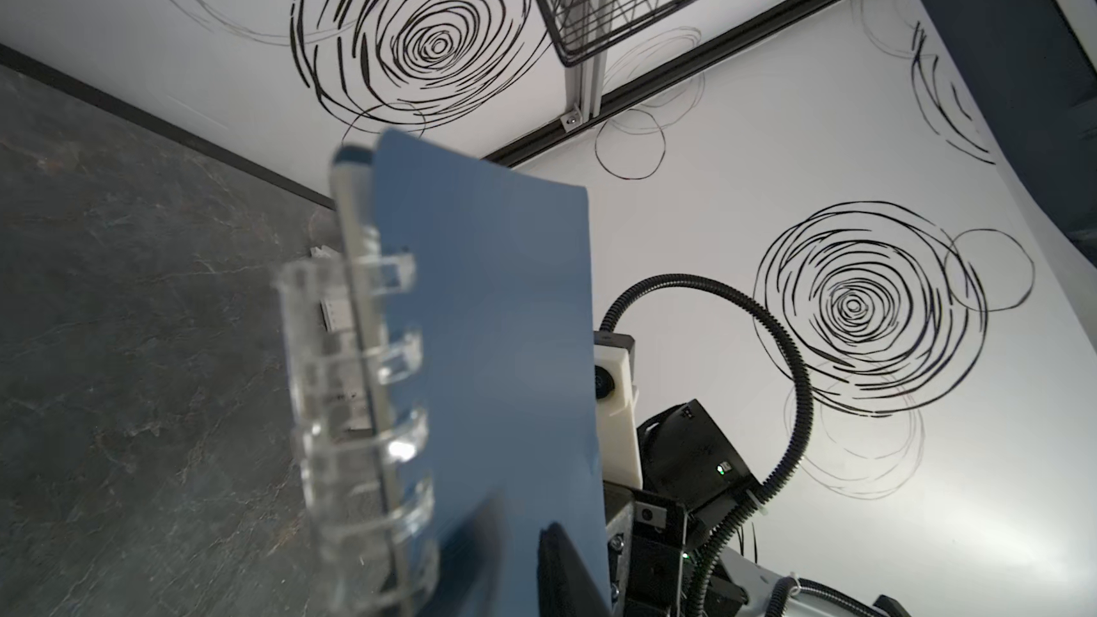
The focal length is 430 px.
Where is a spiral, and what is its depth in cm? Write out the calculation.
Location: (872, 284)
Edge pixels: (848, 413), (916, 213)
Size in the image = √((916 − 848)² + (413 − 213)²) = 211 px
Physical size ≈ 31.2 cm
Depth = focal length × physical size / size in the image = 430 × 31.2 / 211 = 63.6 cm
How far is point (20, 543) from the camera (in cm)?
18.8
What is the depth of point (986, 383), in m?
0.644
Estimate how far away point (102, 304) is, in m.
0.263
